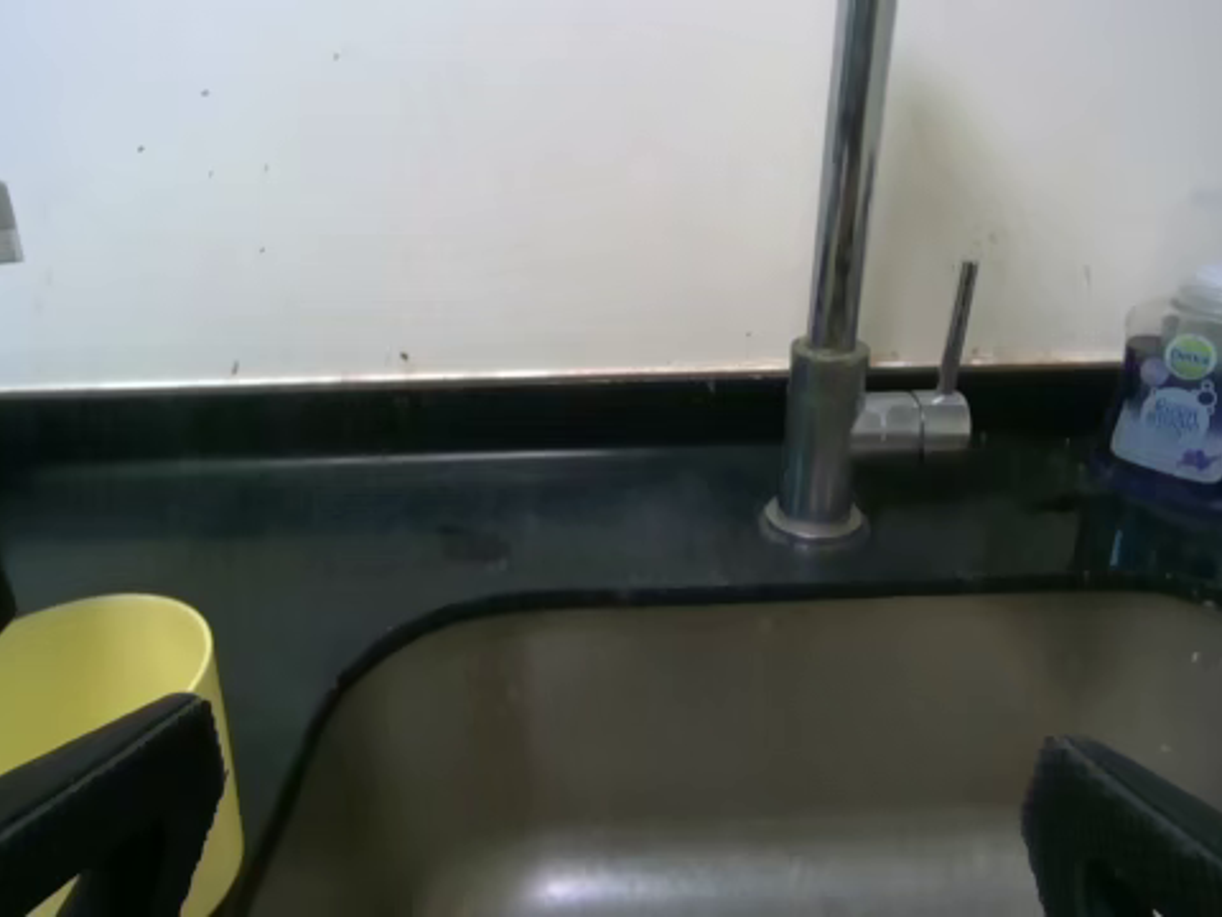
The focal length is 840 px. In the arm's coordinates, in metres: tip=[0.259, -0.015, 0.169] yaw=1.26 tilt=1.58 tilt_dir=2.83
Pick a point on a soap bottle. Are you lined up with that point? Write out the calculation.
Soap bottle: pixel (1200, 383)
Where the gripper would land if lowered straight down: below the picture
Gap right in the picture ~ 0.273 m
Gap up in the picture ~ 0.314 m
Picture right, in the arm's axes = (cos(yaw), sin(yaw)) = (cos(1.26), sin(1.26)) = (0.306, 0.952)
Picture up, in the arm's axes = (-sin(yaw), cos(yaw)) = (-0.952, 0.306)
Move = gap right * picture right + gap up * picture up = 0.273 * (0.306, 0.952) + 0.314 * (-0.952, 0.306) = (-0.215, 0.356) m
Goal = tip + move = (0.259, -0.015) + (-0.215, 0.356) = (0.044, 0.341) m
Length of the move = sqrt((-0.215)**2 + 0.356**2) = 0.416 m
Lined up (within 0.02 m)? 0.416 >= 0.02, so no
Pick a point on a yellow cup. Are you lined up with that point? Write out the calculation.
Yellow cup: pixel (54, 714)
Where the gripper would land if lowered straight down: below the picture
Gap right in the picture ~ -0.177 m
Gap up in the picture ~ 0.111 m
Picture right, in the arm's axes = (cos(yaw), sin(yaw)) = (cos(1.26), sin(1.26)) = (0.306, 0.952)
Picture up, in the arm's axes = (-sin(yaw), cos(yaw)) = (-0.952, 0.306)
Move = gap right * picture right + gap up * picture up = -0.177 * (0.306, 0.952) + 0.111 * (-0.952, 0.306) = (-0.160, -0.135) m
Goal = tip + move = (0.259, -0.015) + (-0.160, -0.135) = (0.099, -0.150) m
Length of the move = sqrt((-0.160)**2 + (-0.135)**2) = 0.209 m
Lined up (within 0.02 m)? 0.209 >= 0.02, so no
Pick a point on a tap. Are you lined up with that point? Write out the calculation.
Tap: pixel (833, 304)
Where the gripper would land if lowered straight down: below the picture
Gap right in the picture ~ 0.086 m
Gap up in the picture ~ 0.290 m
Picture right, in the arm's axes = (cos(yaw), sin(yaw)) = (cos(1.26), sin(1.26)) = (0.306, 0.952)
Picture up, in the arm's axes = (-sin(yaw), cos(yaw)) = (-0.952, 0.306)
Move = gap right * picture right + gap up * picture up = 0.086 * (0.306, 0.952) + 0.290 * (-0.952, 0.306) = (-0.250, 0.171) m
Goal = tip + move = (0.259, -0.015) + (-0.250, 0.171) = (0.009, 0.156) m
Length of the move = sqrt((-0.250)**2 + 0.171**2) = 0.303 m
Lined up (within 0.02 m)? 0.303 >= 0.02, so no
